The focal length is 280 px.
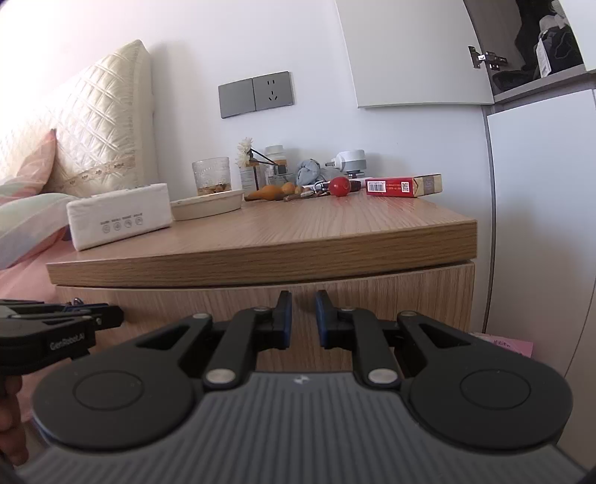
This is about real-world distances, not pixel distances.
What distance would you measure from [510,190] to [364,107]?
38.5 centimetres

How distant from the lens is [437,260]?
0.504 ft

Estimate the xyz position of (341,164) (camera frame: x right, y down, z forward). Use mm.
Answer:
(77, -130, 535)

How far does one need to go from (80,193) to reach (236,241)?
1.950ft

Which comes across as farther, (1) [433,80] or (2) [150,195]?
(1) [433,80]

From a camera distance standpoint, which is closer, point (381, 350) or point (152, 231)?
point (381, 350)

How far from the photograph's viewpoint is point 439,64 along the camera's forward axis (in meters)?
0.50

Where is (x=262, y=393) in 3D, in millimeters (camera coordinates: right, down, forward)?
(-9, 35, 52)

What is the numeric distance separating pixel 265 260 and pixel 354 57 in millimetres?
553

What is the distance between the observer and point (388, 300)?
0.16m

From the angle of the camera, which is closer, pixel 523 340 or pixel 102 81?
pixel 523 340

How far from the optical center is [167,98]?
0.59m

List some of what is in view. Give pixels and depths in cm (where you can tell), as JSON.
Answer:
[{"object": "red ball", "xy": [340, 185], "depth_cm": 38.2}, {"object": "beige dish", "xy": [207, 204], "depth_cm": 38.0}, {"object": "red box", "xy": [402, 185], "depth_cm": 28.3}, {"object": "white wardrobe", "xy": [540, 223]}, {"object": "white tissue pack", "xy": [119, 214], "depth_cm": 27.4}]

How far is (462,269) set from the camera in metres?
0.15

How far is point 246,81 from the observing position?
571 mm

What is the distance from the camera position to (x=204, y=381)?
0.05 metres

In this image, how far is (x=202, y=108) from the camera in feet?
1.95

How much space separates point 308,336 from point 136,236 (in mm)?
239
